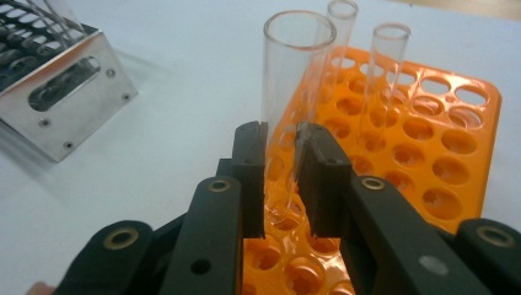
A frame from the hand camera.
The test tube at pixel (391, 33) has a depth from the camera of 12 cm.
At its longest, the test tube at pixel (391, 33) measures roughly 7 cm.
